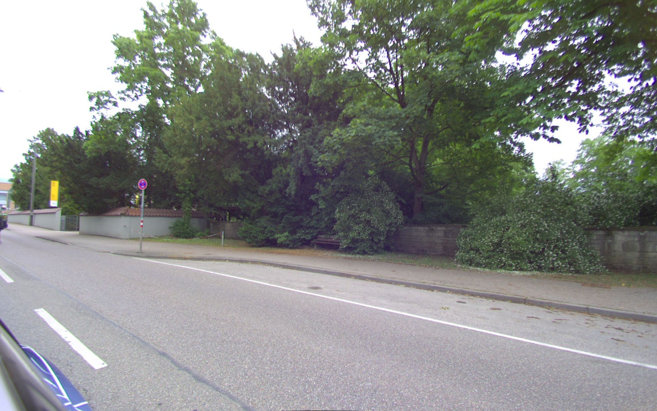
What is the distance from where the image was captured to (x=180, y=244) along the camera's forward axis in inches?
759

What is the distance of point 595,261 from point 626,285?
2402mm

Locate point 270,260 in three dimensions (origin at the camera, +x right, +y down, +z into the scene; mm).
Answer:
(-1872, 1950, 12115)

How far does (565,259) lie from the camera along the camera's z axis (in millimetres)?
9864

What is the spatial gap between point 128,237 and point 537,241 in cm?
2218

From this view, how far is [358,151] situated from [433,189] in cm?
678

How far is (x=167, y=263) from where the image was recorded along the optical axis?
11.5 meters

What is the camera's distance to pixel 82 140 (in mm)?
24267

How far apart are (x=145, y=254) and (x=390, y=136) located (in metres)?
10.7

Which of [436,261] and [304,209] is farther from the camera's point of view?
[304,209]

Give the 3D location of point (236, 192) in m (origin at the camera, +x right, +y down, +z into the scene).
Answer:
(-4.96, -0.65, 19.56)

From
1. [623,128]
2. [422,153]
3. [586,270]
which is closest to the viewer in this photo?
[586,270]

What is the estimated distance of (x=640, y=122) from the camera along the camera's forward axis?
13.1 m

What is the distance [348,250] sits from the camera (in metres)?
15.3

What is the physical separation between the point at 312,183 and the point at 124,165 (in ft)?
49.8

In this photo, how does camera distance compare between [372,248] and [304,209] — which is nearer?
[372,248]

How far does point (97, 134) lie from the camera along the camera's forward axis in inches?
831

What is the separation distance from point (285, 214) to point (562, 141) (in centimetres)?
1301

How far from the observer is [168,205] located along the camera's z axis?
2573 cm

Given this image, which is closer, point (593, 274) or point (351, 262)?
point (593, 274)

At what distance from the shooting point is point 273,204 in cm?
1718

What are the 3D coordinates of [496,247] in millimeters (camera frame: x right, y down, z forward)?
(5323, 1277, 10524)

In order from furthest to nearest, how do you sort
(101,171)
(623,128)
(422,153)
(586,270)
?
1. (101,171)
2. (422,153)
3. (623,128)
4. (586,270)
